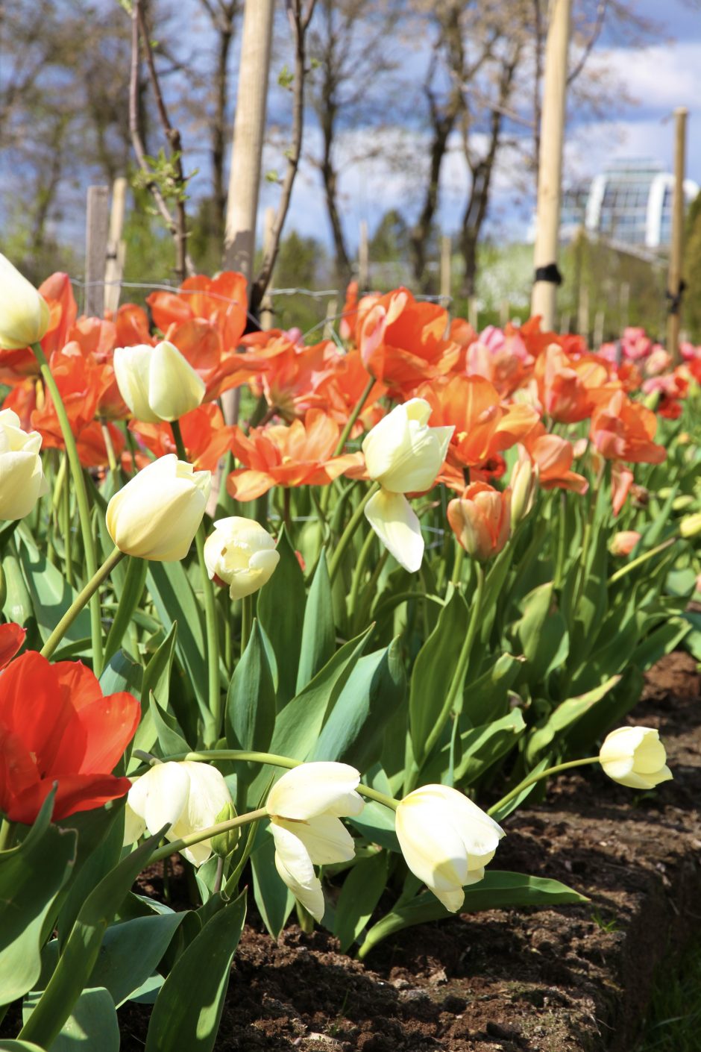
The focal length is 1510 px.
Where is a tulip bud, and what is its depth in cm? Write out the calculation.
Position in the image: (446, 841)
Edges: (423, 786), (464, 900)
Apparent size = √((464 − 423)² + (900 − 786)²) = 121 px
True size ≈ 6.6 cm
Depth = focal length × true size ÷ apparent size = 1510 × 6.6 ÷ 121 = 82.4 cm
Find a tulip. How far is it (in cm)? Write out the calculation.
Position in the image: (403, 474)
Edges: (397, 559), (413, 398)
Apparent size = √((413 − 397)² + (559 − 398)²) = 162 px
True size ≈ 10.8 cm
Depth = focal length × true size ÷ apparent size = 1510 × 10.8 ÷ 162 = 100.7 cm
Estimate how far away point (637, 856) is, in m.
1.418
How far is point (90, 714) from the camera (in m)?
0.794
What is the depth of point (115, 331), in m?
1.421
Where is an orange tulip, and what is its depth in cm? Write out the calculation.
Position in the image: (288, 456)
Edges: (229, 476), (361, 454)
Apparent size = √((361 − 229)² + (476 − 454)²) = 134 px
True size ≈ 10.6 cm
Depth = focal length × true size ÷ apparent size = 1510 × 10.6 ÷ 134 = 119.4 cm
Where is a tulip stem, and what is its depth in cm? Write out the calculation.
Position in the image: (79, 501)
Edges: (38, 343), (101, 671)
Apparent size = √((101 − 38)² + (671 − 343)²) = 334 px
True size ≈ 23.2 cm
Depth = focal length × true size ÷ apparent size = 1510 × 23.2 ÷ 334 = 104.9 cm
